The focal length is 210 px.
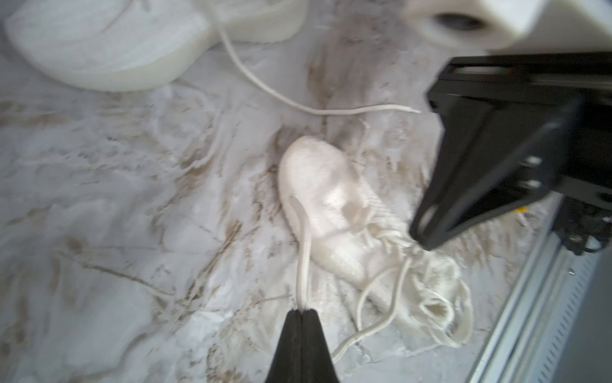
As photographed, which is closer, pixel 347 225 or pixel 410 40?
pixel 347 225

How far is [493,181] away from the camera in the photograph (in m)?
0.11

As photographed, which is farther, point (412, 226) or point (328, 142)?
point (328, 142)

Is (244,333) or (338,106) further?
(338,106)

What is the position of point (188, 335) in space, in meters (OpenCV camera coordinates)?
(-0.099, 0.111, 0.187)

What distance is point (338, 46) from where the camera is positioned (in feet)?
0.84

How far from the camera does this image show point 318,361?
6.5cm

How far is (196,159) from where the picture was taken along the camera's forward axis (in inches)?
7.88

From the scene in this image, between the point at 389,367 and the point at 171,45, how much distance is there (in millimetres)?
358

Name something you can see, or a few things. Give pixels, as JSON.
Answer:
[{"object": "lace", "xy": [303, 259]}]

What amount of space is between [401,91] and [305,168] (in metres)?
0.18

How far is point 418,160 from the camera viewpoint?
0.28 meters

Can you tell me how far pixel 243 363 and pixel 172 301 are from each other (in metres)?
0.08

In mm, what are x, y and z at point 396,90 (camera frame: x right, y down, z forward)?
(121, -130, 275)

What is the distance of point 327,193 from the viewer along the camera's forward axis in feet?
0.66

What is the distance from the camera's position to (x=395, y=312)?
0.673 ft

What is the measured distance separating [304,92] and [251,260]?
0.18 meters

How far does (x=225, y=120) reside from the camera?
0.21m
